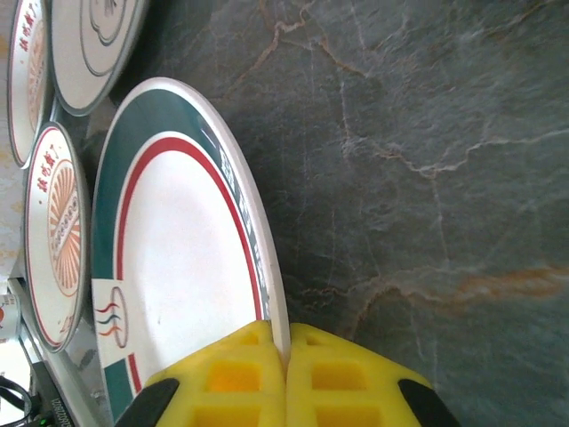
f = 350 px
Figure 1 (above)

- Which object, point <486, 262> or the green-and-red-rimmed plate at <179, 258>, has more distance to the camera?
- The green-and-red-rimmed plate at <179, 258>
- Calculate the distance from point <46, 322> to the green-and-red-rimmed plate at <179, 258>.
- 212 mm
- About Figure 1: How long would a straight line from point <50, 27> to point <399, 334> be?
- 341 mm
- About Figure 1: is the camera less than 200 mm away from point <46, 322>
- No
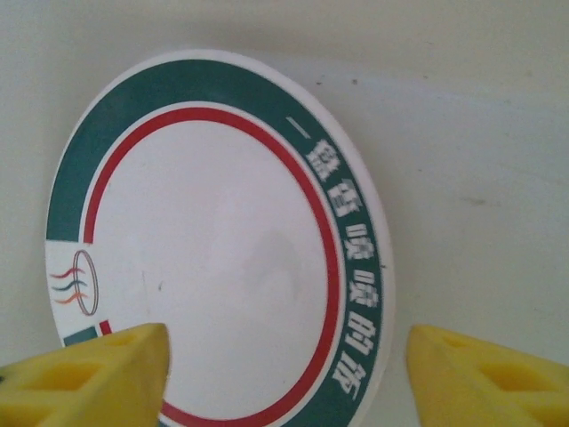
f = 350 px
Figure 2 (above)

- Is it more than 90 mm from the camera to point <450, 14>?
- Yes
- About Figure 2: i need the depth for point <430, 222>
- 129 mm
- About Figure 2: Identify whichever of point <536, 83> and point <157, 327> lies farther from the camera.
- Point <536, 83>
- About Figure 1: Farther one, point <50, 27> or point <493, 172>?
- Point <50, 27>
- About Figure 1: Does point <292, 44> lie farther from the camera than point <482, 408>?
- Yes
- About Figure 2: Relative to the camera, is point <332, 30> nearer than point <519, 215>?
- No
